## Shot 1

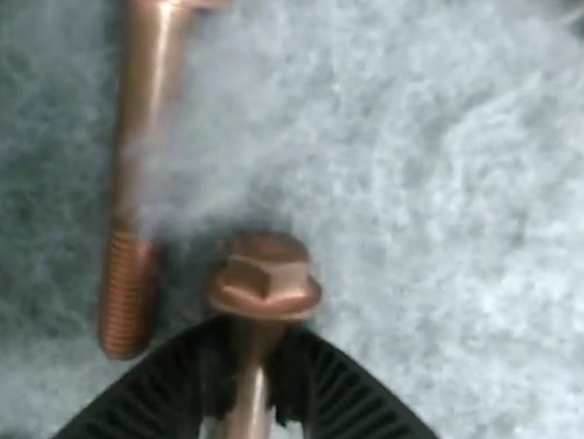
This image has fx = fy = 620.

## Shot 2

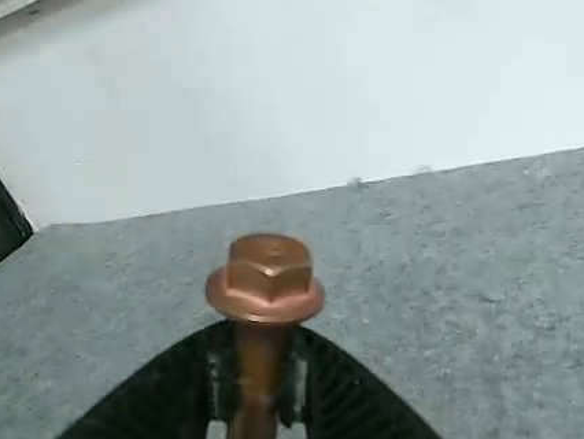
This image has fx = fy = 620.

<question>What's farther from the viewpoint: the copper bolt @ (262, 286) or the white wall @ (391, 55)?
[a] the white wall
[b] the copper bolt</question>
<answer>a</answer>
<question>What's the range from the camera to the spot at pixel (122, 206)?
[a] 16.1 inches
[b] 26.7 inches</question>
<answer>b</answer>
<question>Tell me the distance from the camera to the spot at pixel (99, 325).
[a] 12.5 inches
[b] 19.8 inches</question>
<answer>b</answer>
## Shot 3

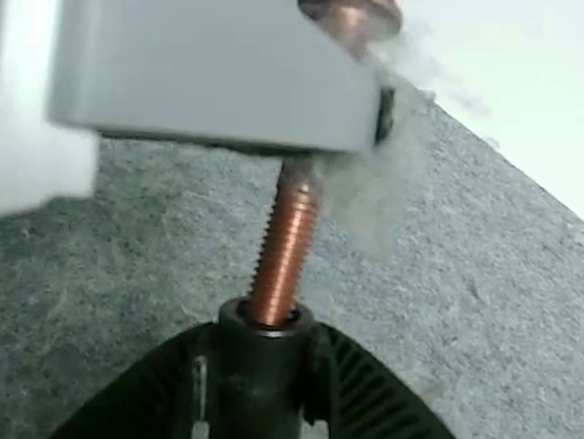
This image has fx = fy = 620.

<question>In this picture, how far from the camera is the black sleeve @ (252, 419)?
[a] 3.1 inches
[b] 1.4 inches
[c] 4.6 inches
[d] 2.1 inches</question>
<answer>c</answer>
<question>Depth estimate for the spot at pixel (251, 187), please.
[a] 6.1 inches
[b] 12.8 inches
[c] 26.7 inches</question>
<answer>b</answer>
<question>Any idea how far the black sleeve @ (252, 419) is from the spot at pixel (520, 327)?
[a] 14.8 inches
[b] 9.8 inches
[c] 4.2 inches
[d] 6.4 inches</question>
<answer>b</answer>
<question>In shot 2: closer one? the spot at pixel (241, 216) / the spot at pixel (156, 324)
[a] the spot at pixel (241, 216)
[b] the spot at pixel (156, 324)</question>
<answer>b</answer>
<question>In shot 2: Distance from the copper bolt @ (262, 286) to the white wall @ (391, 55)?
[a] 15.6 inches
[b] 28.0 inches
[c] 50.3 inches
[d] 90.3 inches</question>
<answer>a</answer>
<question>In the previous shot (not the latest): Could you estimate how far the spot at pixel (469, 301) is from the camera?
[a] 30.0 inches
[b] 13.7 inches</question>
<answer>b</answer>
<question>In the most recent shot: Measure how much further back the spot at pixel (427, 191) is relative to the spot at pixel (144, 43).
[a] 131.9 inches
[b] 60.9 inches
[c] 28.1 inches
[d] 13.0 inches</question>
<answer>d</answer>
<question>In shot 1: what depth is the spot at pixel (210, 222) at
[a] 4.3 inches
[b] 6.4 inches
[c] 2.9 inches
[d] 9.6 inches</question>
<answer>a</answer>
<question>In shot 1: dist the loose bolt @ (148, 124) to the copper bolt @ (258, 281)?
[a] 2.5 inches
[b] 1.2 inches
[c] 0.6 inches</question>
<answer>b</answer>
